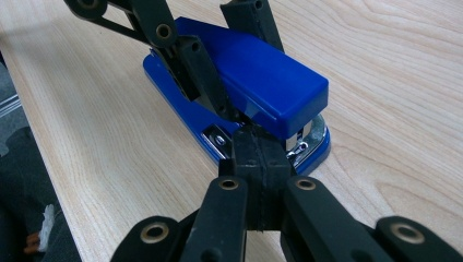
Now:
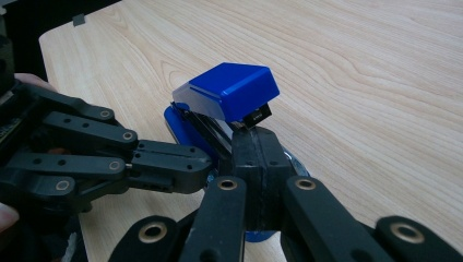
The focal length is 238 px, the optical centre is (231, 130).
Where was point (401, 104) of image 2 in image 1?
[421, 44]
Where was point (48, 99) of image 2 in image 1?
moved
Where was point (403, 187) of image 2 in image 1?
[429, 133]
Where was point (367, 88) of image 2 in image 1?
[382, 28]
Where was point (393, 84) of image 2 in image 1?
[411, 23]
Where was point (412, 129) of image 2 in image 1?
[434, 71]
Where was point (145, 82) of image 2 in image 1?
hidden
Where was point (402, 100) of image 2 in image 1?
[422, 41]
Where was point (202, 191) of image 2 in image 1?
[202, 148]
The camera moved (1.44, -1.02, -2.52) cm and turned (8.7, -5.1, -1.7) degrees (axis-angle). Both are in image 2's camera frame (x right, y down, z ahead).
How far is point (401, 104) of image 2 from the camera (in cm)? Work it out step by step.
Same point in image 1: (421, 44)
Lens distortion: small
Without the rotation = (421, 44) rotated by (-8.7, 5.1, 1.7) degrees = (451, 84)
Parallax in x = 451 − 401 = 50 px
Pixels from centre = 451 − 231 = 220 px
Depth = (focal length × move right − pixels from centre × move ahead) / parallax = (238 × 1.44 − 220 × (-2.52)) / 50 = (342.72 − (-554.4)) / 50 = 897.12 / 50 = 17.9 cm
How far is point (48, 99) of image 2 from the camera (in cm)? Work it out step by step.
Same point in image 1: it moved, so can't triangulate
Depth ≈ 13.1 cm
